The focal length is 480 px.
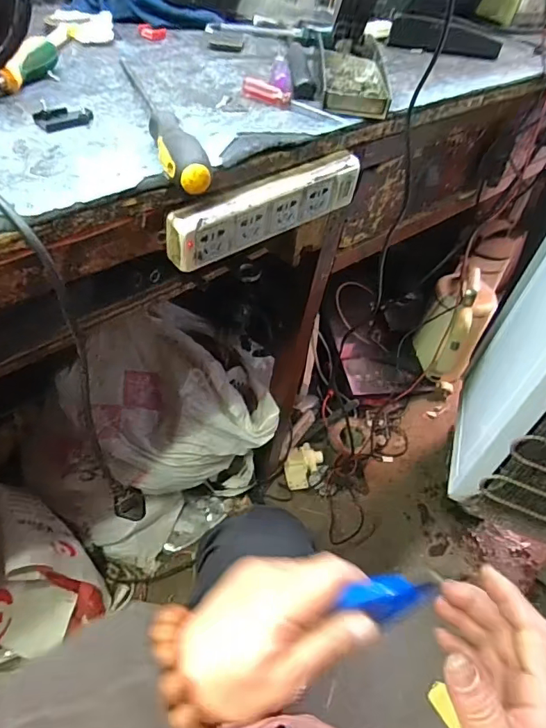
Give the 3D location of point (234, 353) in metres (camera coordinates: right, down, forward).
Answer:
(-0.078, -0.020, 0.970)

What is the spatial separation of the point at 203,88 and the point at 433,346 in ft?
3.21

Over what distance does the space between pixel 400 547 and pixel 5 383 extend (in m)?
0.92

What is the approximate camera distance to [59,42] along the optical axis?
0.56 metres

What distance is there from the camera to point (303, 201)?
46.9 centimetres

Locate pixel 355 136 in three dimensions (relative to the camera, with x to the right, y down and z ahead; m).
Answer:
(0.084, -0.232, 0.490)

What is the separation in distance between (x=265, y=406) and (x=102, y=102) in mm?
558

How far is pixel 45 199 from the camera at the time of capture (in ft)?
1.12

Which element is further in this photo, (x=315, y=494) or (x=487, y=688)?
(x=315, y=494)

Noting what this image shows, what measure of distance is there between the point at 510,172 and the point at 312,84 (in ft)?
1.56

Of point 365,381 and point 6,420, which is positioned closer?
point 6,420

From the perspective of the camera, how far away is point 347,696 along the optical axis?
0.84 metres

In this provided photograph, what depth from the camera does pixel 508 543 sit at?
3.503 feet

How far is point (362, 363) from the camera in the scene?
3.926 ft

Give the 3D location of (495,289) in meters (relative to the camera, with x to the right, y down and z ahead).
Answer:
(0.639, -0.214, 1.376)

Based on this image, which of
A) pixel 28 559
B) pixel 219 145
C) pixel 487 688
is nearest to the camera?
pixel 487 688

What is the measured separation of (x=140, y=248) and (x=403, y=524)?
2.982 feet

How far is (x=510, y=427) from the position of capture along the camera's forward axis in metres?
0.65

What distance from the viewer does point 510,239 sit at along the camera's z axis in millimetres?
1329

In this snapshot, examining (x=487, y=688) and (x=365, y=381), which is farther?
(x=365, y=381)

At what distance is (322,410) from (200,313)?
411 mm

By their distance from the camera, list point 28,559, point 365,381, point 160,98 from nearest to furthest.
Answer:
point 160,98
point 28,559
point 365,381

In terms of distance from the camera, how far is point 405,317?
135.4cm
